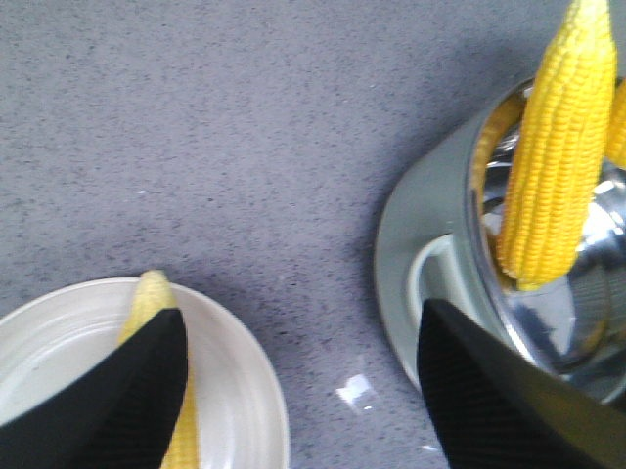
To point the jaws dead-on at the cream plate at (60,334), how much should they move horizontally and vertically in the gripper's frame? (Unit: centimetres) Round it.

left 14cm; down 11cm

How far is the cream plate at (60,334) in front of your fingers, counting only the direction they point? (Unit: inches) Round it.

6in

